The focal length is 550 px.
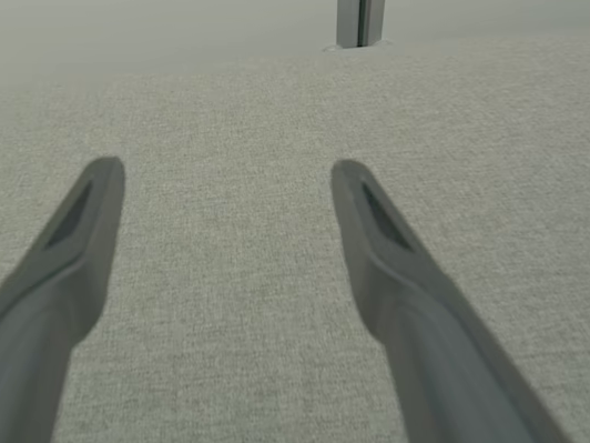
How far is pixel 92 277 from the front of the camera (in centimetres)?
8.1

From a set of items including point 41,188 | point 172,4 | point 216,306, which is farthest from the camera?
point 172,4

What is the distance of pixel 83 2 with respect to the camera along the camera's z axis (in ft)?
2.135

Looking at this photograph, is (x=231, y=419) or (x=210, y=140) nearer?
(x=231, y=419)

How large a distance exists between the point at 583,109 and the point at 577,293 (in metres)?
0.154

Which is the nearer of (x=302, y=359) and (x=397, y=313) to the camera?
(x=397, y=313)

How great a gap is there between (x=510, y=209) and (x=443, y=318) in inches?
8.69

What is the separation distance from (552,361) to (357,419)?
0.077 meters

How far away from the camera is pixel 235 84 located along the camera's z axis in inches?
15.89

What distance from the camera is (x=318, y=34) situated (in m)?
0.727

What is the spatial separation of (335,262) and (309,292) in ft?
0.068

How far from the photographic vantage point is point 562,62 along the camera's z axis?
39.9 centimetres

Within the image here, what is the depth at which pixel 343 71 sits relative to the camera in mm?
407

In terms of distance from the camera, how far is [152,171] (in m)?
0.308

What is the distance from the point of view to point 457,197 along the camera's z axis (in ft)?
0.925

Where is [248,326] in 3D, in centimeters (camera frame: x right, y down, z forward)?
(-1.9, 4.2, 23.0)

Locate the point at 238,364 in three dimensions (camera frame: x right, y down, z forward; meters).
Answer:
(-0.022, 0.054, 0.217)

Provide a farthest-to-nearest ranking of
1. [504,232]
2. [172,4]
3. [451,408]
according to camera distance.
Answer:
[172,4] > [504,232] > [451,408]

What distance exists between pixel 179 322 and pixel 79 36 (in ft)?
1.918

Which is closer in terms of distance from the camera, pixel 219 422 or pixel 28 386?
pixel 28 386

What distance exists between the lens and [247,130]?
0.339 metres

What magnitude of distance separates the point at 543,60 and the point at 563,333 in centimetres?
25.2

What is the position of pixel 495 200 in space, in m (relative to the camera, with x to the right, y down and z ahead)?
(0.098, -0.012, 0.280)
